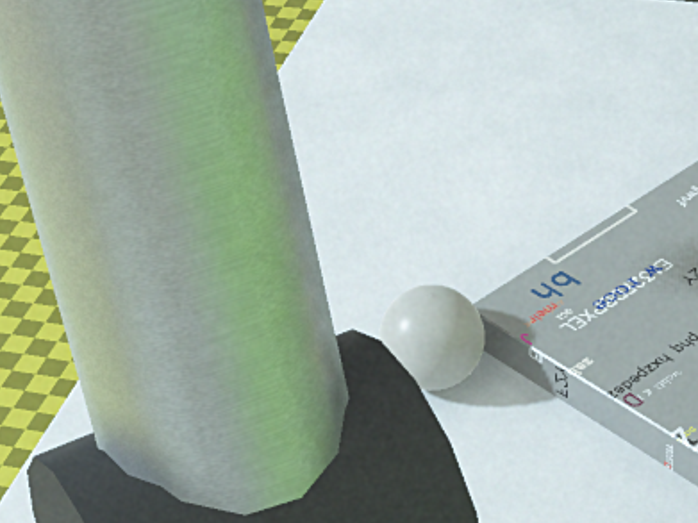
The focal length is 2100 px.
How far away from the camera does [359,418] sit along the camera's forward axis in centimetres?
59.0

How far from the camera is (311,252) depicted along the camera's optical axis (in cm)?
57.1

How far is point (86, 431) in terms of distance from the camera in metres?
0.941

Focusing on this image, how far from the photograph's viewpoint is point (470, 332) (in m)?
0.919

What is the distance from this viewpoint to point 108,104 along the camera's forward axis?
1.714 feet

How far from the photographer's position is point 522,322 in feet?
3.094

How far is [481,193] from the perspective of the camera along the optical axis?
3.476ft

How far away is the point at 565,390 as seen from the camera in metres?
0.923

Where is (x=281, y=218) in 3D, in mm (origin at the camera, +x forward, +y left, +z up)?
(553, 18, 11)

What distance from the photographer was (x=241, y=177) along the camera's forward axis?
1.773 ft
